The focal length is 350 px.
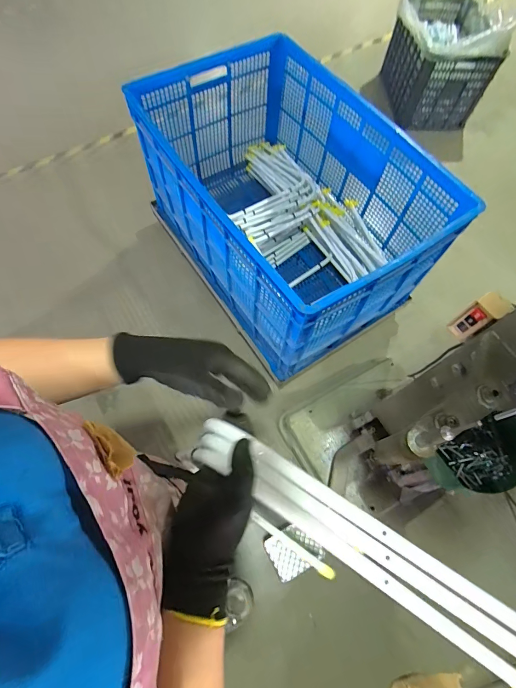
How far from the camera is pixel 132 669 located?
163 millimetres

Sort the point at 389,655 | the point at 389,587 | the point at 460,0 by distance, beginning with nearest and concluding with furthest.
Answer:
the point at 389,587 → the point at 389,655 → the point at 460,0

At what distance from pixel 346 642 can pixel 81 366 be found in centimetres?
134.2

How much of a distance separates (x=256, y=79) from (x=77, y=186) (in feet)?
3.579

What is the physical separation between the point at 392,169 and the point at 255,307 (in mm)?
682

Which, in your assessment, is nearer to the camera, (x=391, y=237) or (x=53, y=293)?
(x=391, y=237)

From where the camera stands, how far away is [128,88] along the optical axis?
1116mm

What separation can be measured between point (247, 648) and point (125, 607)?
4.547 ft

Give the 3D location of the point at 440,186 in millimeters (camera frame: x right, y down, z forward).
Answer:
(581, -499, 1121)

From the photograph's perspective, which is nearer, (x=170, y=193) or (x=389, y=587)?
(x=389, y=587)

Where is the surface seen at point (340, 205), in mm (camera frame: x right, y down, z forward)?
(347, -581, 1482)

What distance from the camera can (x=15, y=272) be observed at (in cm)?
223.3

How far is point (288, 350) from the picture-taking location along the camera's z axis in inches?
44.70

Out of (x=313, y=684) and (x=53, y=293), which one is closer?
(x=313, y=684)

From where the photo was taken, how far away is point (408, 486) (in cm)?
101.7

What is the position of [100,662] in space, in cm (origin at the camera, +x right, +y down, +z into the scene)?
(-6.9, 13.9, 15.4)

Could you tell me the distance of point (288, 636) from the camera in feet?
3.954

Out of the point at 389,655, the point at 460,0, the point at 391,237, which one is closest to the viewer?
the point at 389,655

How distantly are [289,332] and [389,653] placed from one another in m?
1.069

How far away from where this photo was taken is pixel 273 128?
1.579 metres

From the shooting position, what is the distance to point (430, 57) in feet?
5.605

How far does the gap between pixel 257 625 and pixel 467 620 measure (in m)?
1.145

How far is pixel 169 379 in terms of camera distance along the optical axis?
1.192 ft
